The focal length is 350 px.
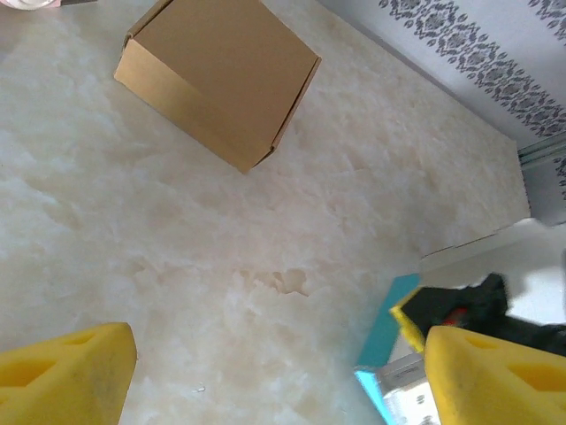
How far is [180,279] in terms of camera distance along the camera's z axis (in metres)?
0.291

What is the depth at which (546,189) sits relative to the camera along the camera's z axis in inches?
30.71

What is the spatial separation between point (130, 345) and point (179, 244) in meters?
0.211

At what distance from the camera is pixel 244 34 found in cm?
34.1

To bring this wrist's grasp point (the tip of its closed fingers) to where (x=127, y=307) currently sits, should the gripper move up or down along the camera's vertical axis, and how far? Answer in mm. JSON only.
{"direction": "down", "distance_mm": 36}

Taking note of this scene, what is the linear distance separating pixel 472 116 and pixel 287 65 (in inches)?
20.31

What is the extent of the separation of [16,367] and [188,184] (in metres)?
0.258

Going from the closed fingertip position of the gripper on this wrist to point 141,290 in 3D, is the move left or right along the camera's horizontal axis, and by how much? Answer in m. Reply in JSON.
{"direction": "left", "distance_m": 0.108}

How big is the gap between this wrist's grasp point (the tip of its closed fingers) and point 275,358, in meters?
0.243

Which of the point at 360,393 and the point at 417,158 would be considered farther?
the point at 417,158

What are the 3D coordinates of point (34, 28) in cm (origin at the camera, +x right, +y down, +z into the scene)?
(-20.1, -15.4, 28.5)

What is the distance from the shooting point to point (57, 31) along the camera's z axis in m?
0.295

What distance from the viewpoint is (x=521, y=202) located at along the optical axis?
710 millimetres

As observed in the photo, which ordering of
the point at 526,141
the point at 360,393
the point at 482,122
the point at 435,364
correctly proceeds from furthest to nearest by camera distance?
the point at 526,141
the point at 482,122
the point at 360,393
the point at 435,364

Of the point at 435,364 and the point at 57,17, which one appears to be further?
the point at 57,17

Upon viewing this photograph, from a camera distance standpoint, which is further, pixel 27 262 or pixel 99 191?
pixel 99 191

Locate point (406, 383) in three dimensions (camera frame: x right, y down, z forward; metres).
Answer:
(0.091, 0.119, 0.244)

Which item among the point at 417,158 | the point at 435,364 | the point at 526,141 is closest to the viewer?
the point at 435,364

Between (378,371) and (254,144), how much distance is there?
8.53 inches

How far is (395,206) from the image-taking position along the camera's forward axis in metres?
0.477

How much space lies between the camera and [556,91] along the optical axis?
2.183 feet

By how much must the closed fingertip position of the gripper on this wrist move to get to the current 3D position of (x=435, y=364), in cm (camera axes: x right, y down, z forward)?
(4.0, 0.4, -0.5)

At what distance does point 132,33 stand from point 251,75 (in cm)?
10.8

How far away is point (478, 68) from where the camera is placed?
2.079 ft

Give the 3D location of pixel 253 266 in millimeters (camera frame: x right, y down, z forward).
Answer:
(-23, 48, 332)

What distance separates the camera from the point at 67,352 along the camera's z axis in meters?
0.073

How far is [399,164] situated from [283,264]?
267 millimetres
